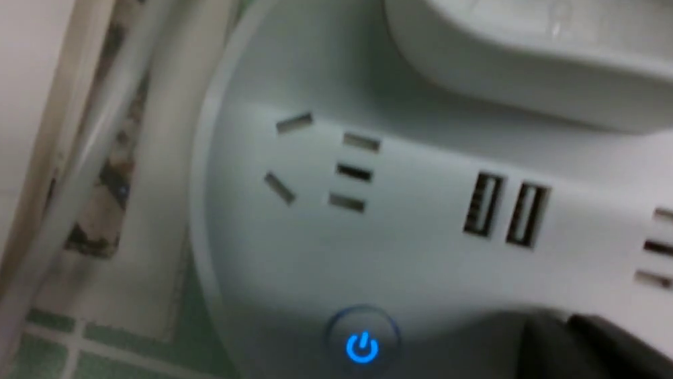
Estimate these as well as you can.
[request] How far from the camera would you say the surface at (256, 153) is? [millimetres]
[reply] 128
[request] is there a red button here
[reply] No.
